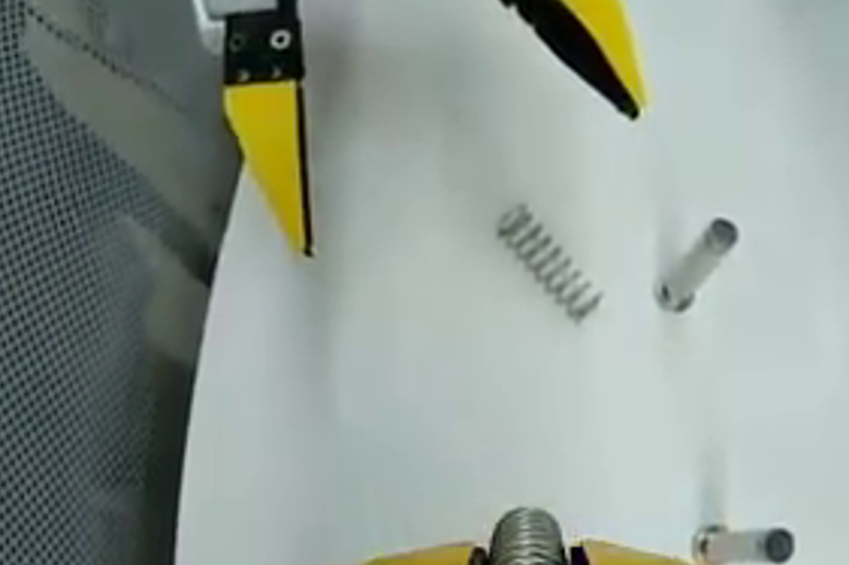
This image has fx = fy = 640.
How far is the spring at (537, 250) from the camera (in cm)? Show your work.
Actual size ≈ 5.5 cm
Endpoints: (505, 213), (590, 311)
Size in pixels = sqrt((590 - 505)^2 + (311 - 213)^2) = 130 px
Depth = focal length * actual size / size in pixels = 640 * 5.5 / 130 = 27.1 cm
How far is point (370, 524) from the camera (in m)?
0.22
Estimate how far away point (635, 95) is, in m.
0.19
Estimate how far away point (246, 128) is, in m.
0.16
